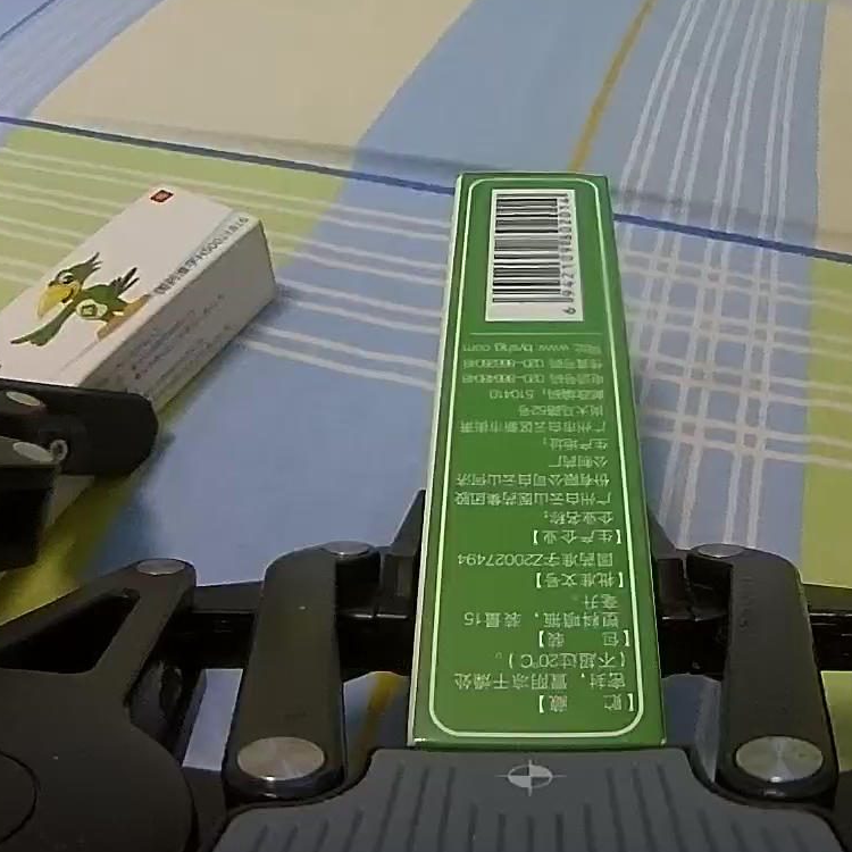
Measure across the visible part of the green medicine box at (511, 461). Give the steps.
Real size ≈ 2.6 cm
Opposite edges: (432, 461), (639, 461)
Size in pixels = 639 − 432 = 207 px
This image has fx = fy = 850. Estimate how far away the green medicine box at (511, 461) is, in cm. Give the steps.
Depth = focal length × real size ÷ size in pixels = 850 × 2.6 ÷ 207 = 10.7 cm
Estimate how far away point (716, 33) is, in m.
0.33
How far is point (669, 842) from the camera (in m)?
0.05
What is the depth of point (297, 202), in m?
0.25
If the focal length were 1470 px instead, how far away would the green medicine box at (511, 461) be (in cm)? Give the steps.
Depth = focal length × real size ÷ size in pixels = 1470 × 2.6 ÷ 207 = 18.5 cm
